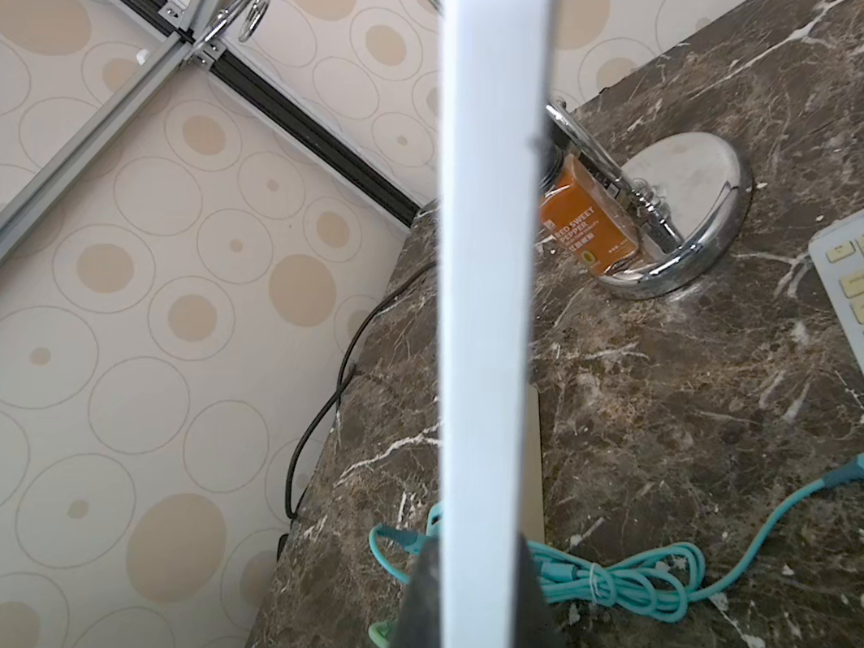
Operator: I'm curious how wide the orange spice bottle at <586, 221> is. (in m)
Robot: The orange spice bottle at <586, 221>: about 0.048 m.
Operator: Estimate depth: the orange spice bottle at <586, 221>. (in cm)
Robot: 40.0 cm or so.
